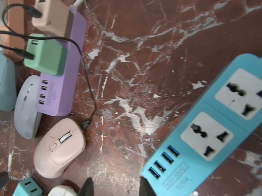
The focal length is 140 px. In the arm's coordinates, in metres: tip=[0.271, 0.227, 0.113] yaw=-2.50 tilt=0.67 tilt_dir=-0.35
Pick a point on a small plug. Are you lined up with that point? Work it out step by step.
Small plug: at (85, 125)
Spot straight below the gripper: (147, 149)
Error right in the image ≈ -0.095 m
Error up in the image ≈ 0.028 m
Image right, in the arm's axes = (cos(yaw), sin(yaw)) = (cos(-2.50), sin(-2.50)) = (-0.801, -0.598)
Image up, in the arm's axes = (-sin(yaw), cos(yaw)) = (0.598, -0.801)
Move = error right · image right + error up · image up = -0.095 · (-0.801, -0.598) + 0.028 · (0.598, -0.801) = (0.093, 0.034) m
Goal = tip + move = (0.271, 0.227) + (0.093, 0.034) = (0.364, 0.261) m
Length of the move = √(0.093² + 0.034²) = 0.099 m
Lined up (within 0.02 m)? 0.099 ≥ 0.02, so no
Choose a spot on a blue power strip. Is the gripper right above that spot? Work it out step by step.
Blue power strip: at (213, 128)
Spot straight below the gripper: (147, 149)
Error right in the image ≈ 0.071 m
Error up in the image ≈ 0.032 m
Image right, in the arm's axes = (cos(yaw), sin(yaw)) = (cos(-2.50), sin(-2.50)) = (-0.801, -0.598)
Image up, in the arm's axes = (-sin(yaw), cos(yaw)) = (0.598, -0.801)
Move = error right · image right + error up · image up = 0.071 · (-0.801, -0.598) + 0.032 · (0.598, -0.801) = (-0.038, -0.068) m
Goal = tip + move = (0.271, 0.227) + (-0.038, -0.068) = (0.233, 0.159) m
Length of the move = √((-0.038)² + (-0.068)²) = 0.078 m
Lined up (within 0.02 m)? 0.078 ≥ 0.02, so no
